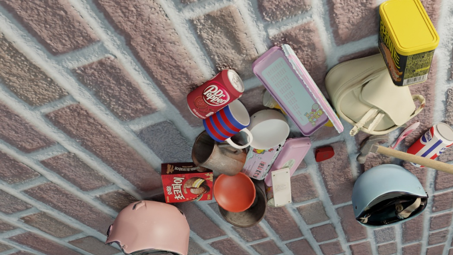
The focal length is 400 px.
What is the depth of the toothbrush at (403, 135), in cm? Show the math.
Edges: (390, 147), (418, 121)
Actual size across the line of sight ≈ 10.8 cm
Apparent size = sqrt((418 - 390)^2 + (147 - 121)^2) = 38 px
Distance = focal length * actual size / apparent size = 400 * 10.8 / 38 = 113.7 cm
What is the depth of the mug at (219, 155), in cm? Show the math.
Edges: (193, 143), (243, 166)
Actual size across the line of sight ≈ 13.3 cm
Apparent size = sqrt((243 - 193)^2 + (166 - 143)^2) = 55 px
Distance = focal length * actual size / apparent size = 400 * 13.3 / 55 = 96.7 cm
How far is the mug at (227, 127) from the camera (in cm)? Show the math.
Edges: (221, 109), (245, 147)
Actual size across the line of sight ≈ 10.1 cm
Apparent size = sqrt((245 - 221)^2 + (147 - 109)^2) = 45 px
Distance = focal length * actual size / apparent size = 400 * 10.1 / 45 = 89.8 cm
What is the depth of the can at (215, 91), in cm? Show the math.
Edges: (190, 111), (240, 77)
Actual size across the line of sight ≈ 12.4 cm
Apparent size = sqrt((240 - 190)^2 + (111 - 77)^2) = 60 px
Distance = focal length * actual size / apparent size = 400 * 12.4 / 60 = 82.7 cm
